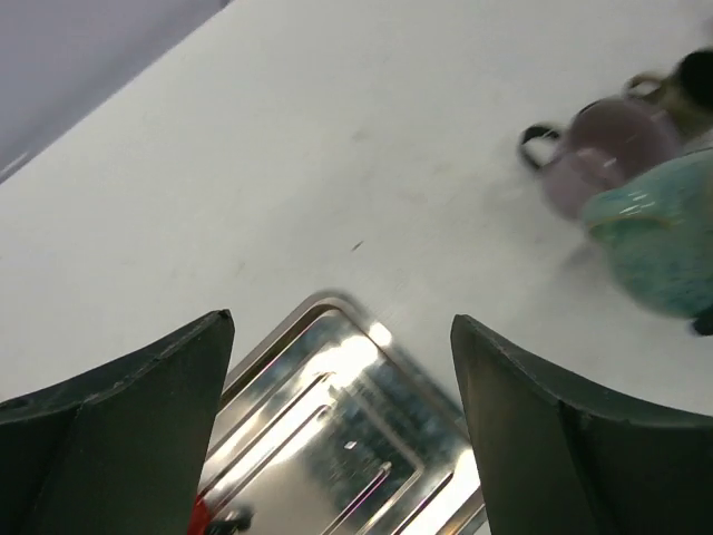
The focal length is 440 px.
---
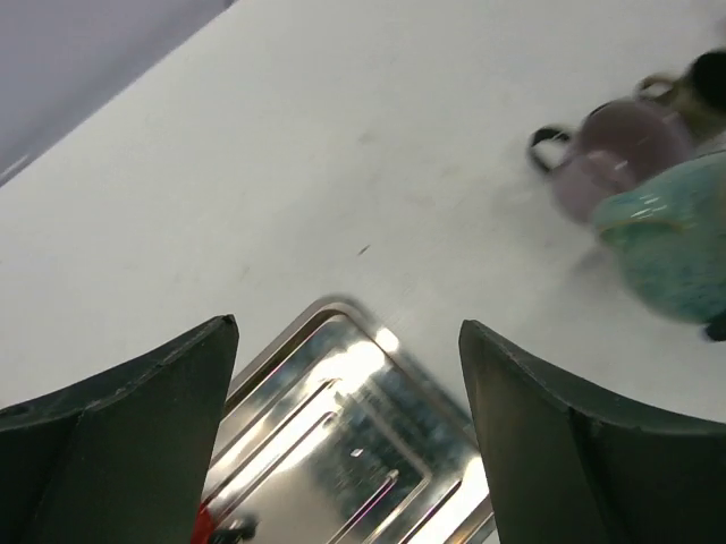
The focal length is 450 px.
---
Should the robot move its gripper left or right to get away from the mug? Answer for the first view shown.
Left.
